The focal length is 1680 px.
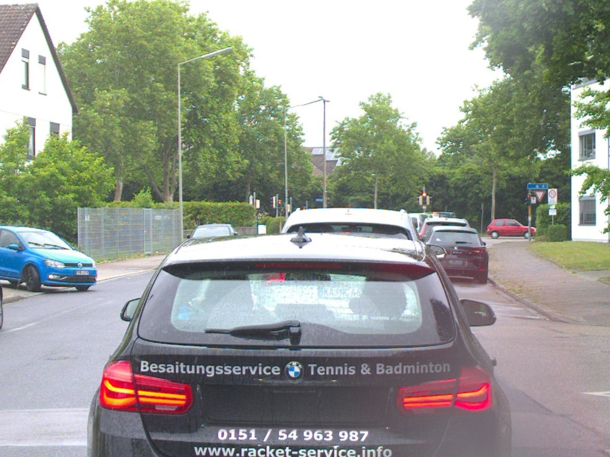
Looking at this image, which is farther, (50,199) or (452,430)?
(50,199)

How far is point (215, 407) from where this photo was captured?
630cm

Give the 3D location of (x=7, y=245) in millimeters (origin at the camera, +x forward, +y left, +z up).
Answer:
(39720, 7044, -405)

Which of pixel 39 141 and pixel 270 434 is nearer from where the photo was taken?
pixel 270 434

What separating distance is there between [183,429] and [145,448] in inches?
6.9

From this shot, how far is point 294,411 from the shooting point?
247 inches

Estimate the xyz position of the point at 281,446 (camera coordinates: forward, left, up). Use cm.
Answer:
(627, 9, -81)

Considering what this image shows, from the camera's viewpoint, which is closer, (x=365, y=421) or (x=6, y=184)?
(x=365, y=421)

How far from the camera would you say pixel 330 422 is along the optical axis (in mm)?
6260

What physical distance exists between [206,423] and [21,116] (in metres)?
59.4

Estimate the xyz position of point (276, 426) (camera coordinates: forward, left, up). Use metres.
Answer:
(6.13, 0.10, -0.72)

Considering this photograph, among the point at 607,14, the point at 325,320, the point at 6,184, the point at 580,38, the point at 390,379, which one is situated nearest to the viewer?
the point at 390,379

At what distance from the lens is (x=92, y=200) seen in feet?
192

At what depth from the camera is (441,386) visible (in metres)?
6.28

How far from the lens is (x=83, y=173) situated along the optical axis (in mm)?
58601

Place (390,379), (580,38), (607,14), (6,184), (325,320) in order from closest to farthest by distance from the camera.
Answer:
(390,379), (325,320), (607,14), (580,38), (6,184)

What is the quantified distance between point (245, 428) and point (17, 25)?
62.1 m

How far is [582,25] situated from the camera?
1228 inches

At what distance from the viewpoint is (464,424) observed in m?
6.25

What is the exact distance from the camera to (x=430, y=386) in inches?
246

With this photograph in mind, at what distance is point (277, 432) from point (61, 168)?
171 feet

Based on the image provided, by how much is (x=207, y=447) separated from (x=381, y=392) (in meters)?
0.69

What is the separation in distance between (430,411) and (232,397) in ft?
2.42
